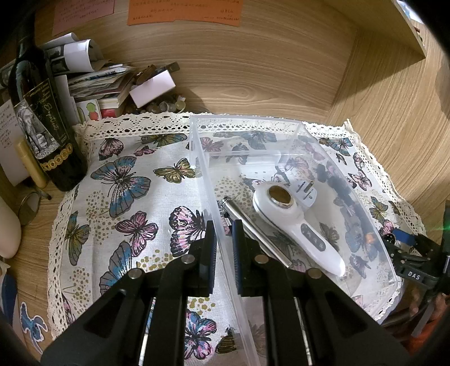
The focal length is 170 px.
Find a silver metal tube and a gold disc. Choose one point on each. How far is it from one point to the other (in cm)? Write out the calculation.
Silver metal tube: pixel (253, 228), depth ~ 17.7 cm
Gold disc: pixel (279, 194), depth ~ 17.9 cm
Gap in the image plane ~ 4.6 cm
Depth gap = 17.9 - 17.7 = 0.2 cm
Distance = sqrt(gap in the image plane**2 + depth gap**2) = sqrt(4.6**2 + 0.2**2) = 4.6 cm
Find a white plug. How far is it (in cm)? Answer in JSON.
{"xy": [308, 194], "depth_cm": 20.1}
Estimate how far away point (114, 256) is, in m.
0.139
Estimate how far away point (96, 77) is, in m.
0.157
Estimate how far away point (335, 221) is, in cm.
19.5
